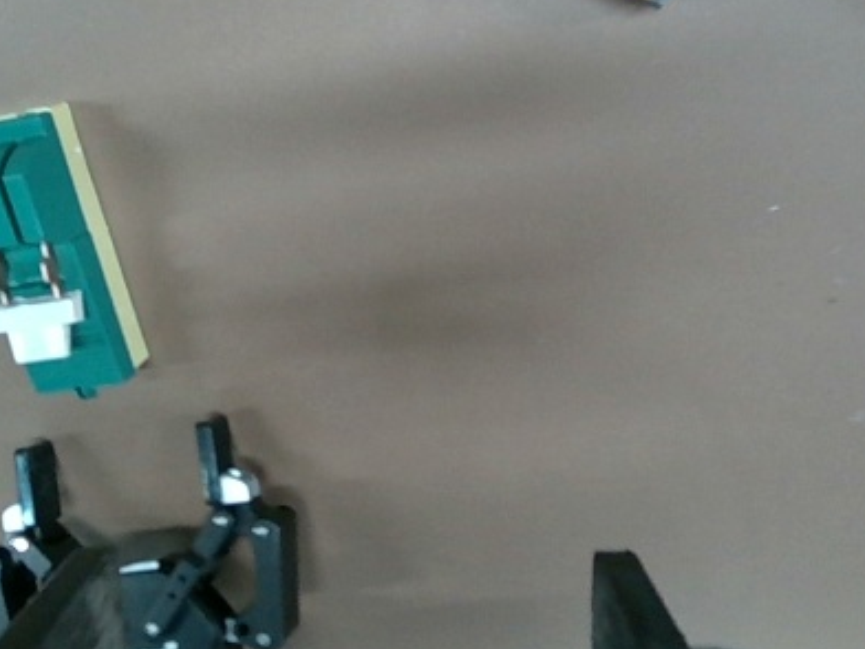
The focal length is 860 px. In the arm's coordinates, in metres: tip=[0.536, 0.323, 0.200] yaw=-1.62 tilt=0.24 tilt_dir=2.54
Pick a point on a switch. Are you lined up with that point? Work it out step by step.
Switch: pixel (43, 254)
Going straight down, the gripper lands at: (442, 256)
Offset right in the image ≈ -0.158 m
Offset up in the image ≈ 0.009 m
Image right, in the arm's axes = (cos(yaw), sin(yaw)) = (cos(-1.62), sin(-1.62)) = (-0.049, -0.999)
Image up, in the arm's axes = (-sin(yaw), cos(yaw)) = (0.999, -0.049)
Move = offset right · image right + offset up · image up = -0.158 · (-0.049, -0.999) + 0.009 · (0.999, -0.049) = (0.017, 0.157) m
Target = tip + move = (0.536, 0.323) + (0.017, 0.157) = (0.553, 0.480) m
Distance to move = √(0.017² + 0.157²) = 0.158 m
Lined up (within 0.02 m)? 0.158 ≥ 0.02, so no
